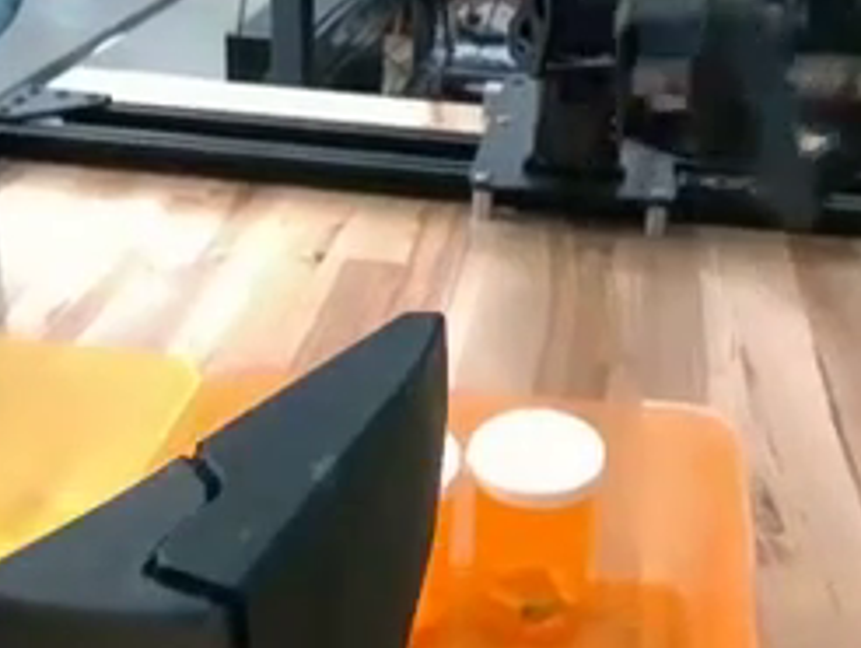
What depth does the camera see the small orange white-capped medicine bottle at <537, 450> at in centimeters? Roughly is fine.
Around 38cm.
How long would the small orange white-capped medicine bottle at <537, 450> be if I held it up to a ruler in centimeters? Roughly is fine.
It measures roughly 8cm.
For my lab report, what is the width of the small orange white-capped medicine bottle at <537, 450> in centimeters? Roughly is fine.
4cm
